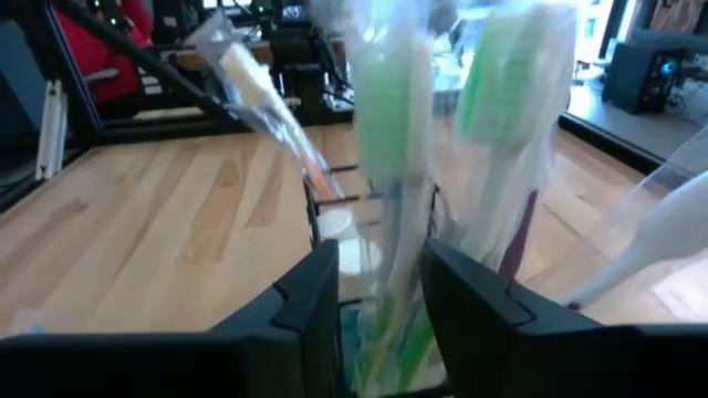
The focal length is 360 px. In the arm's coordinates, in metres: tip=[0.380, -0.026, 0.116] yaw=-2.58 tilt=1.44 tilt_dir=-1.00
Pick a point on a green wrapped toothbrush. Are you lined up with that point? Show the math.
Green wrapped toothbrush: at (389, 132)
Where the gripper would land if lowered vertically: (386, 256)
Error right in the picture ≈ 0.002 m
Error up in the picture ≈ -0.004 m
Picture right, in the arm's axes = (cos(yaw), sin(yaw)) = (cos(-2.58), sin(-2.58)) = (-0.846, -0.533)
Picture up, in the arm's axes = (-sin(yaw), cos(yaw)) = (0.533, -0.846)
Move = error right × picture right + error up × picture up = 0.002 × (-0.846, -0.533) + (-0.004) × (0.533, -0.846) = (-0.004, 0.002) m
New position = tip + move = (0.380, -0.026) + (-0.004, 0.002) = (0.376, -0.024) m
Distance to move = √((-0.004)² + 0.002²) = 0.004 m
Lined up (within 0.02 m)? 0.004 < 0.02, so yes
